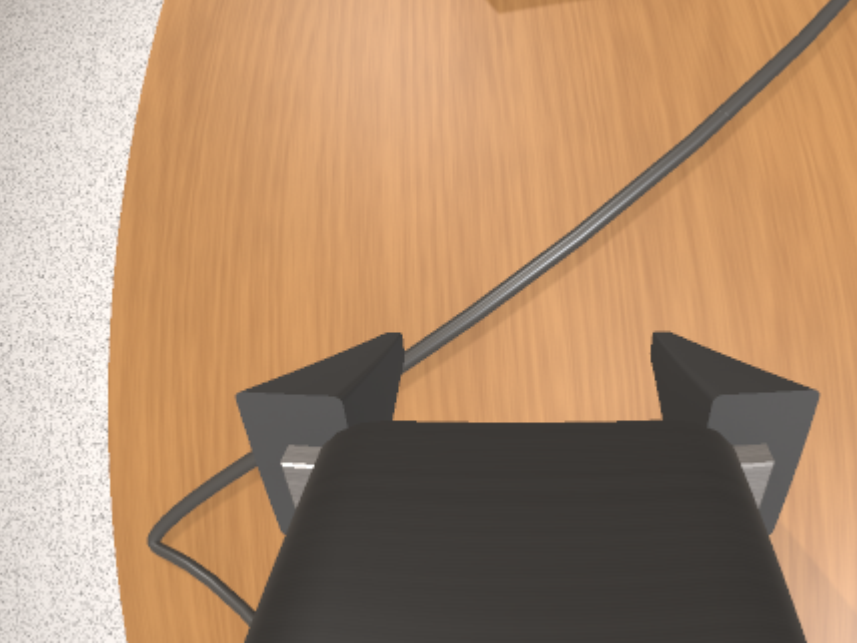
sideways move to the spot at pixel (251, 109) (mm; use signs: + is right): -127
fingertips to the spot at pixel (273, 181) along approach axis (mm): 101
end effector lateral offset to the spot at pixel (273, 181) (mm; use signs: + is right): -108
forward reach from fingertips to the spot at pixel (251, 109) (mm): 128
